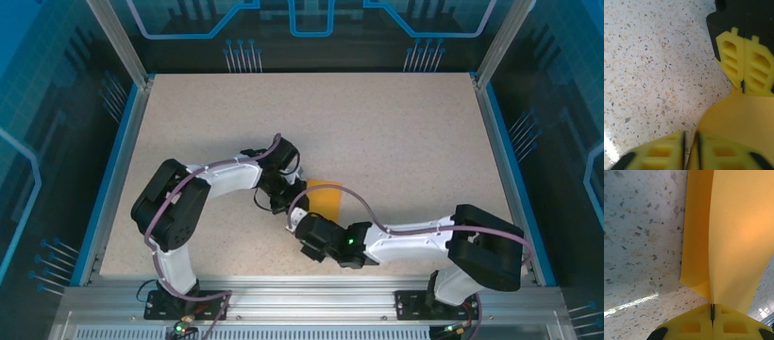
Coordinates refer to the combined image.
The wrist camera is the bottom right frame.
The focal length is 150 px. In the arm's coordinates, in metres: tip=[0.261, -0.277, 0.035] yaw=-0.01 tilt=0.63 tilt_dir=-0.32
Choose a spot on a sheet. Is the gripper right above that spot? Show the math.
Sheet: pixel (747, 236)
Spot straight below the gripper: (696, 290)
Gap right in the picture ≈ 0.048 m
Gap up in the picture ≈ 0.029 m
Picture right, in the arm's axes = (cos(yaw), sin(yaw)) = (cos(-0.01), sin(-0.01)) = (1.000, -0.010)
Picture up, in the arm's axes = (-sin(yaw), cos(yaw)) = (0.010, 1.000)
Move = gap right × picture right + gap up × picture up = 0.048 × (1.000, -0.010) + 0.029 × (0.010, 1.000) = (0.048, 0.029) m
New position = tip + move = (0.261, -0.277) + (0.048, 0.029) = (0.309, -0.248) m
Distance to move = √(0.048² + 0.029²) = 0.056 m
Lined up (within 0.02 m)? 0.056 ≥ 0.02, so no
